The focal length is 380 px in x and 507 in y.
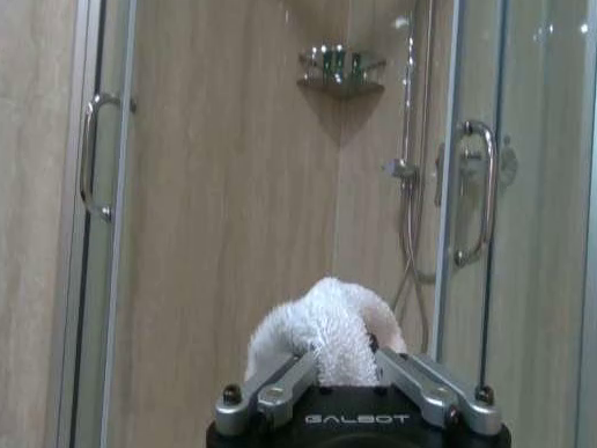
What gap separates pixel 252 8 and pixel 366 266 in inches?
28.34

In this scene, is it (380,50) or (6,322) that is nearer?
(6,322)

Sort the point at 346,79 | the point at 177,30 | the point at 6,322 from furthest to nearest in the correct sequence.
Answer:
the point at 346,79
the point at 177,30
the point at 6,322

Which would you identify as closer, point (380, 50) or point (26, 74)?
point (26, 74)

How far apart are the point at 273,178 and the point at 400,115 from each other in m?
0.420

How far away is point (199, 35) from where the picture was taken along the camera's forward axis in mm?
1142

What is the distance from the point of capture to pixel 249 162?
1169 millimetres

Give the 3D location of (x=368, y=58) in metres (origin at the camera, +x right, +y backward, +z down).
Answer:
(0.246, -1.296, -0.434)

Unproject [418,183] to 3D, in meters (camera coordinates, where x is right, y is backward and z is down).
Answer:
(0.336, -1.031, -0.085)

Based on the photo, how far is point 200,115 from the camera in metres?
1.135

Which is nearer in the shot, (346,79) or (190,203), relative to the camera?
(190,203)

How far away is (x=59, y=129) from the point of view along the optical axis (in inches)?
39.09

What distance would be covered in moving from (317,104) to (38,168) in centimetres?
79.1

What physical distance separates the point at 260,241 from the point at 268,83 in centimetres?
37.4

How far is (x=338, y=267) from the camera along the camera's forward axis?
50.37 inches

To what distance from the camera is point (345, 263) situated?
4.164 feet

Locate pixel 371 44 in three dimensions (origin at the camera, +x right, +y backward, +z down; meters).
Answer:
(0.257, -1.287, -0.468)

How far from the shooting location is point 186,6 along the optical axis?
1124mm

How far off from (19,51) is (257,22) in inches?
24.70

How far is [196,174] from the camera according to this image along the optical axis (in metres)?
1.120

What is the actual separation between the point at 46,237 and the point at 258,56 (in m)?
0.696

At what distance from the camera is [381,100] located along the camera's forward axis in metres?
1.206

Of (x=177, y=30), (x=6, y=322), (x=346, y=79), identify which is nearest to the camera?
(x=6, y=322)
